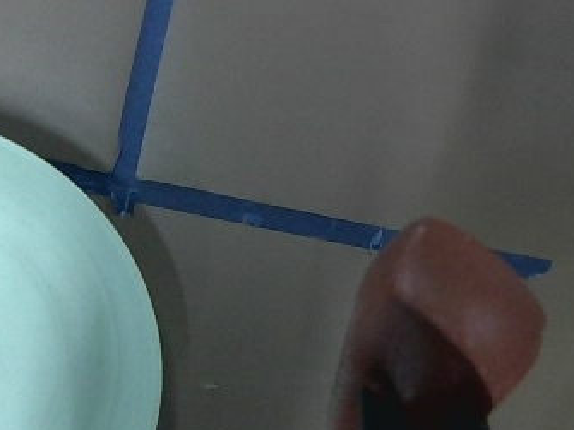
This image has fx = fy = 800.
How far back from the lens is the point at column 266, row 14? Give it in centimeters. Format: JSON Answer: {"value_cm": 31.5}
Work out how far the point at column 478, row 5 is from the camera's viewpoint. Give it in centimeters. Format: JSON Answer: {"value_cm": 31.8}
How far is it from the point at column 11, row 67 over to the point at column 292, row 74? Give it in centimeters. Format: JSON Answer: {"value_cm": 10.8}
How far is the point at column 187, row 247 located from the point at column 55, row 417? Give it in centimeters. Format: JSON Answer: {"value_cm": 8.3}
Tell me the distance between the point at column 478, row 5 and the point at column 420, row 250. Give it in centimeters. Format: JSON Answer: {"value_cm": 18.6}
